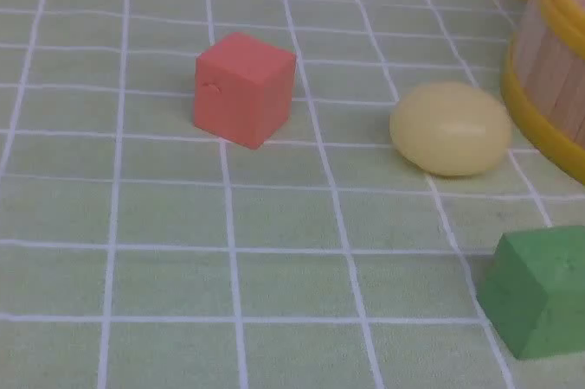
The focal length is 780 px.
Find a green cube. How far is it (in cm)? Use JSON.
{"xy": [556, 285], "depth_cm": 27.0}
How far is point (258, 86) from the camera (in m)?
0.345
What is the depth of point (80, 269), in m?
0.298
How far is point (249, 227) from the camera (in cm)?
32.6
